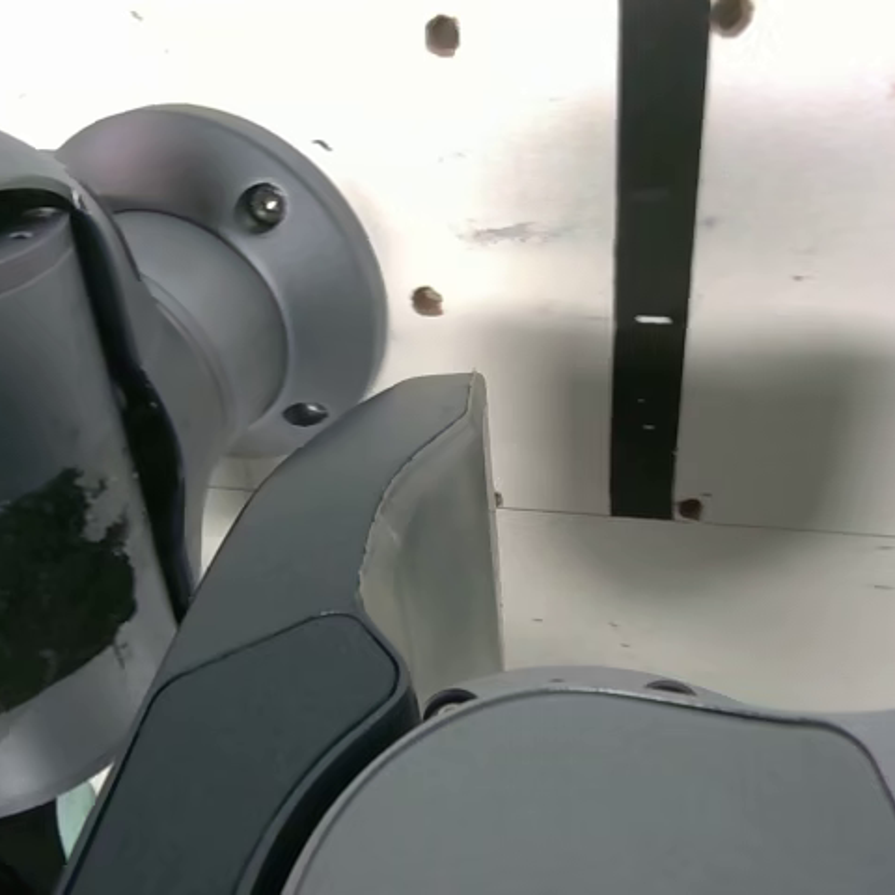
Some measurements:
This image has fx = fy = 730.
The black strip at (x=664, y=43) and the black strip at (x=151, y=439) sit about 139 mm from each other.
